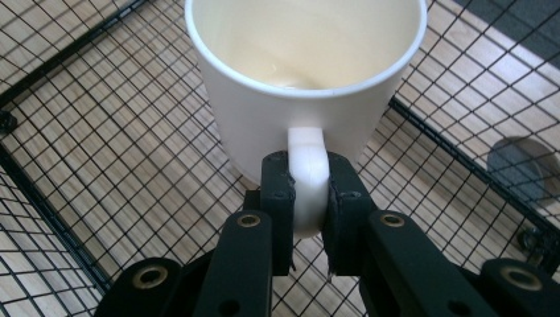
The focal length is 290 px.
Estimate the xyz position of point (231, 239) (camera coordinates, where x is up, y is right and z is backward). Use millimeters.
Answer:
(-18, -10, -63)

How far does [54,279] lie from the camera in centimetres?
16.1

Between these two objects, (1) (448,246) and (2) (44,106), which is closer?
(1) (448,246)

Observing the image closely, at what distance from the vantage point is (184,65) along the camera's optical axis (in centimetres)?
20.2

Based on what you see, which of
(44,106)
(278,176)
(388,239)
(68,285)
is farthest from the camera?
(44,106)

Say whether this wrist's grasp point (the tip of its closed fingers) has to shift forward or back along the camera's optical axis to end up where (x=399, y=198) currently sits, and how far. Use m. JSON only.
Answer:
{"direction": "forward", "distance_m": 0.064}

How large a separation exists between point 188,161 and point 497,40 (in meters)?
0.238

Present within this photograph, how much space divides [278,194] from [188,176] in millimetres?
119

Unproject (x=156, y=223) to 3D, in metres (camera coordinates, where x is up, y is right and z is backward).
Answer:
(-0.039, -0.074, -0.172)

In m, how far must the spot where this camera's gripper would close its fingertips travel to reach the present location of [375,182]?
0.084

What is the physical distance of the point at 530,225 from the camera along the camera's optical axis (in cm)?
17.3

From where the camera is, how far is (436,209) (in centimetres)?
17.5

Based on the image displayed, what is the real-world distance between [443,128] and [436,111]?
0.042 ft

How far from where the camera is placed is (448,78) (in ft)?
0.659

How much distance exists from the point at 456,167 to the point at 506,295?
0.151 meters

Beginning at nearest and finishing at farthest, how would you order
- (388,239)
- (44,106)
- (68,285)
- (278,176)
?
(388,239) < (278,176) < (68,285) < (44,106)

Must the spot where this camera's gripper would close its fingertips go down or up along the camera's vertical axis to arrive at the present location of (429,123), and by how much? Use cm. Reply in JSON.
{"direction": "up", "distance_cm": 3.0}

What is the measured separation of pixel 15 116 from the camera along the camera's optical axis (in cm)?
19.1

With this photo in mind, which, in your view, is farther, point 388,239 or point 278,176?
point 278,176

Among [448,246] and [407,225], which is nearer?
[407,225]

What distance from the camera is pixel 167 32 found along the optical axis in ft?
0.688

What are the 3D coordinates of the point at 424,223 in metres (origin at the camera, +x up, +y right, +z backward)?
(-0.040, 0.088, -0.173)

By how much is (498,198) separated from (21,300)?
0.903 ft

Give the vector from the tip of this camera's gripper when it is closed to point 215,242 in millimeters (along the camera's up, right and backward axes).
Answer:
(-43, -46, -56)

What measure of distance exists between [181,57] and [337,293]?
18.5 cm

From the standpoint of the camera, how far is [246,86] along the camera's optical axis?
8.3cm

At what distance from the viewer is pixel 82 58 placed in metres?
0.203
